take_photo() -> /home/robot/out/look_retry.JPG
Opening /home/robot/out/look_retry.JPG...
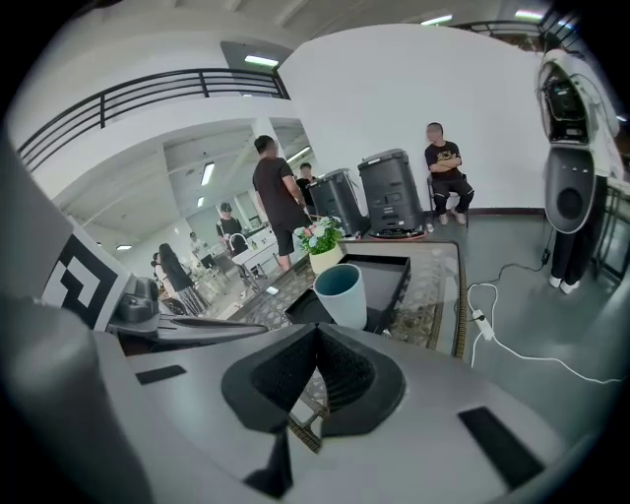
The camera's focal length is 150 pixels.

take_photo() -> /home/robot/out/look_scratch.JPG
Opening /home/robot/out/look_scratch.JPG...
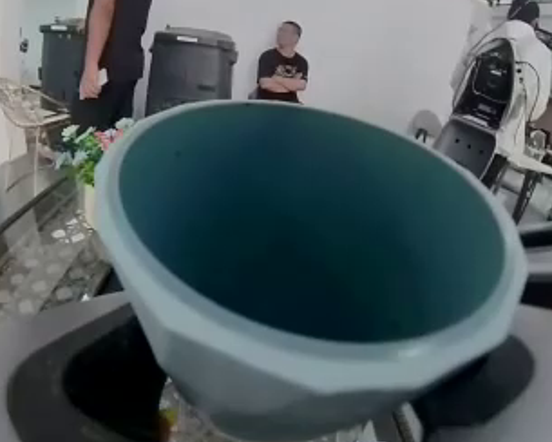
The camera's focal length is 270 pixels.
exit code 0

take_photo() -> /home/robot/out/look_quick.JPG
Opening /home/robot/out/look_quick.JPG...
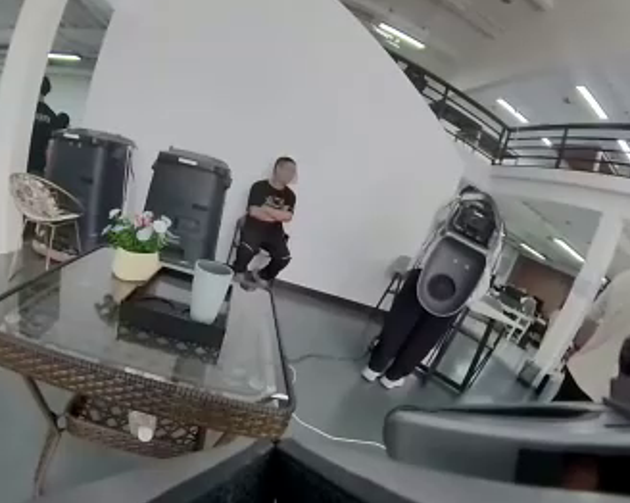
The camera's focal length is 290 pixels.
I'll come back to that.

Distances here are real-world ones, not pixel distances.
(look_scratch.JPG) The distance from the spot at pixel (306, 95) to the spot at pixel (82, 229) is 234.3 centimeters.
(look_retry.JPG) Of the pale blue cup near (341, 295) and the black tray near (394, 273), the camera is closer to the pale blue cup.
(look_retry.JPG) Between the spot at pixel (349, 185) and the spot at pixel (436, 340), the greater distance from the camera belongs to the spot at pixel (349, 185).
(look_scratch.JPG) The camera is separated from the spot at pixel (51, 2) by 245.7 centimeters.
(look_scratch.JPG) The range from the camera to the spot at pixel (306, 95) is 234.9 centimeters.
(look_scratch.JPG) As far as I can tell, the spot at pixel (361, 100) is 243.9 centimeters from the camera.
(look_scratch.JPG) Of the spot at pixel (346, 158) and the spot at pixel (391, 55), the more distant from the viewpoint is the spot at pixel (391, 55).
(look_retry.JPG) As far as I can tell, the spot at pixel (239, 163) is 338.5 centimeters from the camera.
